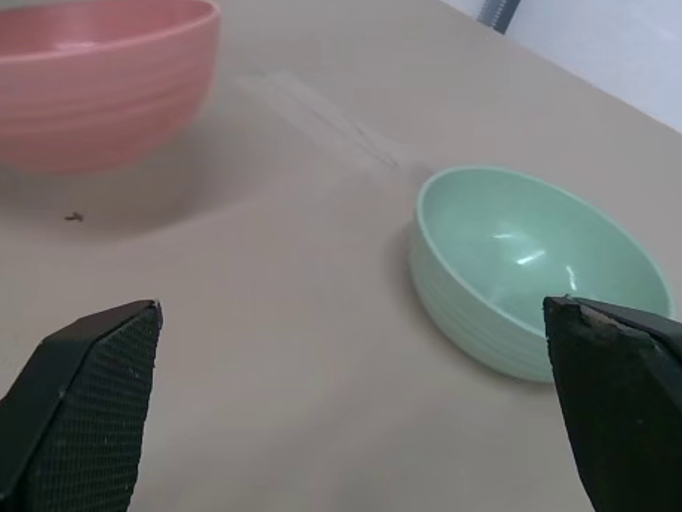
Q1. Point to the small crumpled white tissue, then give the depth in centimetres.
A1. I can't answer that: there isn't a small crumpled white tissue in the photo.

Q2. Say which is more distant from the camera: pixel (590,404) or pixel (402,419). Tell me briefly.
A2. That would be pixel (402,419).

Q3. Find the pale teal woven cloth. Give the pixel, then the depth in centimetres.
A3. This photo doesn't show any pale teal woven cloth.

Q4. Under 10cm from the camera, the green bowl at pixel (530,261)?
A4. no

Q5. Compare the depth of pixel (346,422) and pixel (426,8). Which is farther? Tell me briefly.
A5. Pixel (426,8) is farther.

